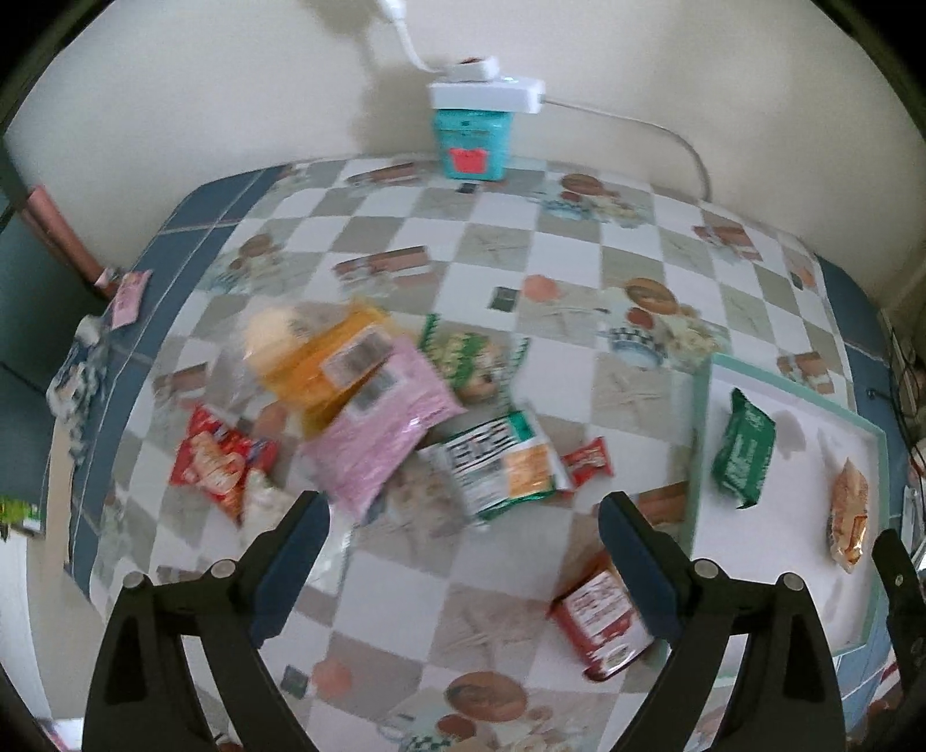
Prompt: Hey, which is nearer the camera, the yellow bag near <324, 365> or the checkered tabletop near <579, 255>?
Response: the yellow bag

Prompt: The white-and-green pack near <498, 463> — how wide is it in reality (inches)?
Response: 2.4 inches

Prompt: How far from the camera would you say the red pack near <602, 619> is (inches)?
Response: 6.4 inches

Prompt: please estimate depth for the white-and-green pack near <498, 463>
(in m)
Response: 0.203 metres

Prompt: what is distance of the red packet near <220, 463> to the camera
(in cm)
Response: 20.9 centimetres

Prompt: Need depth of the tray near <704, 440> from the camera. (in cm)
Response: 19.5 centimetres

